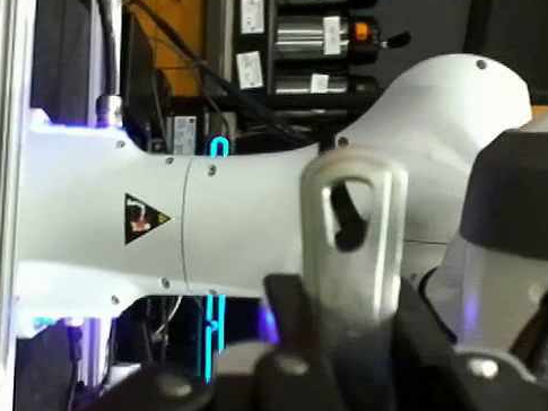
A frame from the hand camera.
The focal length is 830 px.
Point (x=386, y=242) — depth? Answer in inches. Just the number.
5.8
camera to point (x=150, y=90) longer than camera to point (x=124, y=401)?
yep
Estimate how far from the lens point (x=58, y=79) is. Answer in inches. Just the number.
29.8
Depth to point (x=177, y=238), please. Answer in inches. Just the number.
24.6
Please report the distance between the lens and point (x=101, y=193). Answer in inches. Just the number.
24.5
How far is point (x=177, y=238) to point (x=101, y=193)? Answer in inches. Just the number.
2.7
